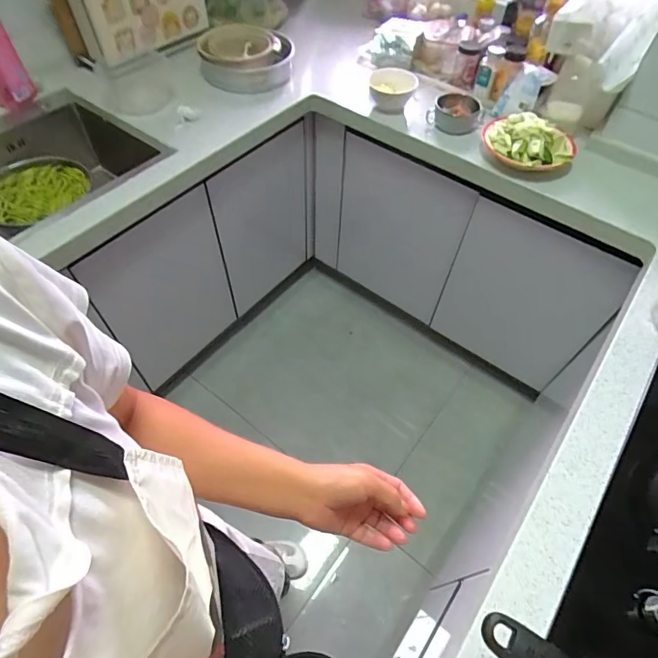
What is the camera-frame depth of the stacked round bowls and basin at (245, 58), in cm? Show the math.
Opposite edges: (197, 53), (294, 53)
Actual size across the line of sight ≈ 25.7 cm
Size in pixels = 294 - 197 = 97 px
Focal length ≈ 440 px
Distance = focal length · actual size / size in pixels = 440 · 25.7 / 97 = 116.6 cm
